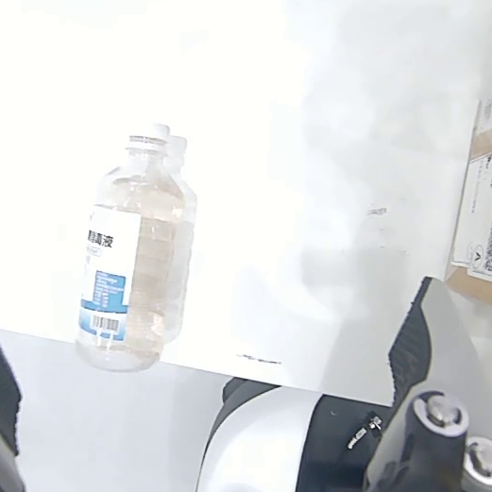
Query: The white label at x=110, y=229 width (meters)? No need to be exact. Return JSON.
Result: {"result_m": 0.03}
Query: Checking: how far is the white label at x=110, y=229 from my camera right now (meters)? No need to be exact. Return JSON.
Result: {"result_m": 0.31}
Query: How long is the white label at x=110, y=229 from one end to the other (meters)? No need to be exact. Return JSON.
Result: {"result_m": 0.09}
